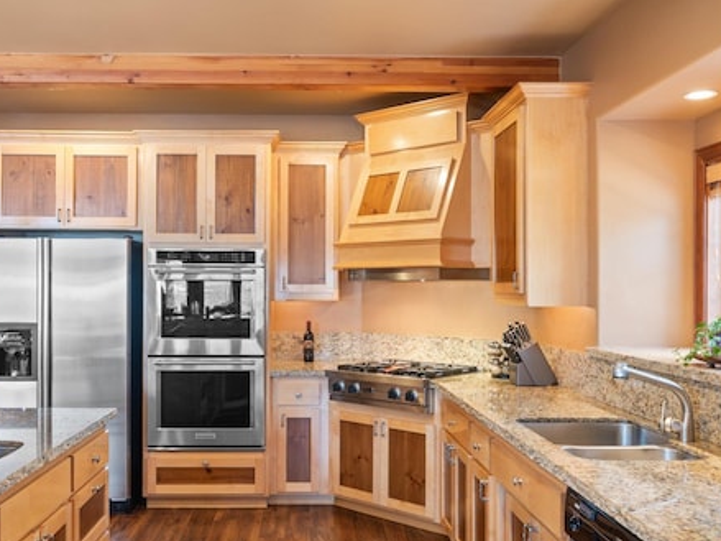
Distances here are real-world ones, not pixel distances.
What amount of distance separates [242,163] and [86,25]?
4.22 feet

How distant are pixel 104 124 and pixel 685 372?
13.4 ft

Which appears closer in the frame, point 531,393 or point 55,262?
point 531,393

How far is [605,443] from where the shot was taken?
269 cm

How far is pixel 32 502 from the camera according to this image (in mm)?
1964

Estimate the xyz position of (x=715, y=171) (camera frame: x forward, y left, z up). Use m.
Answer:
(3.10, -1.57, 0.44)

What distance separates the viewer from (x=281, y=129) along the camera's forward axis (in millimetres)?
4846

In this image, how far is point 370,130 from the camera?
14.2ft

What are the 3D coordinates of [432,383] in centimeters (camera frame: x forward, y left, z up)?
(374, -40, -63)

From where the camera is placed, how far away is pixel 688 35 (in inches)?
102

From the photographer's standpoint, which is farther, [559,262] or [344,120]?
[344,120]

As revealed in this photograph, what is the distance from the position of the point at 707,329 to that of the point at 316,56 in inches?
93.8

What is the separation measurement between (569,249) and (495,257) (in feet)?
1.70

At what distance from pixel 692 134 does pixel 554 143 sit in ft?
2.00

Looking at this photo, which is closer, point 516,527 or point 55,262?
point 516,527

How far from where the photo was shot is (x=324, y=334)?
15.9 ft

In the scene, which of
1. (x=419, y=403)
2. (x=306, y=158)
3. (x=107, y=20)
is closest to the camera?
(x=107, y=20)

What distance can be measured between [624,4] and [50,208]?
347 cm

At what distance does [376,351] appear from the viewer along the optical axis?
4.77 meters

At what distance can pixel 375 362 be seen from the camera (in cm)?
445

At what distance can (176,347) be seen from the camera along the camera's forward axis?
414cm

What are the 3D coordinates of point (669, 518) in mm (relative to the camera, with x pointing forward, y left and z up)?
(1552, -703, -567)

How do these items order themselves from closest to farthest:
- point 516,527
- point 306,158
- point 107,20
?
point 516,527, point 107,20, point 306,158
